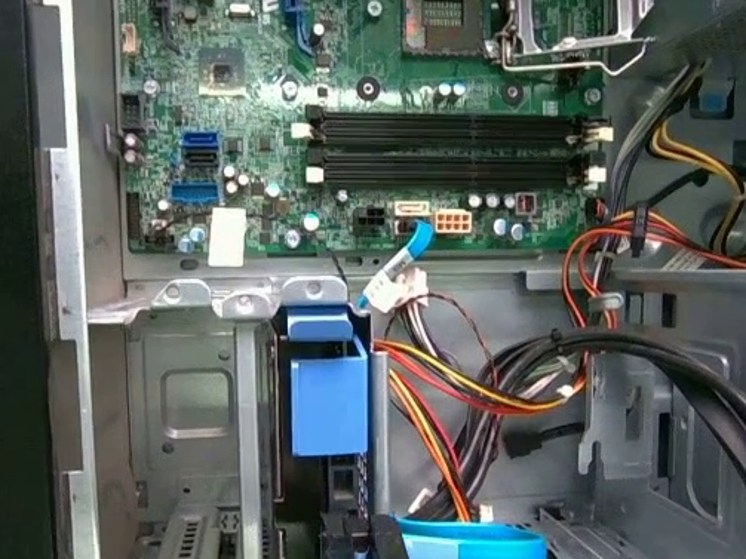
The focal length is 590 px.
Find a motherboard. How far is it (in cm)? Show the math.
Position in the image: (321, 92)
Opposite edges: (120, 103), (601, 103)
Size in pixels = 601 − 120 = 481 px
True size ≈ 24.1 cm
Depth = focal length × true size / size in pixels = 590 × 24.1 / 481 = 29.6 cm
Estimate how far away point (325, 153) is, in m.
0.28
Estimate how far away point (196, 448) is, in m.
0.31
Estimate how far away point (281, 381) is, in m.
0.16
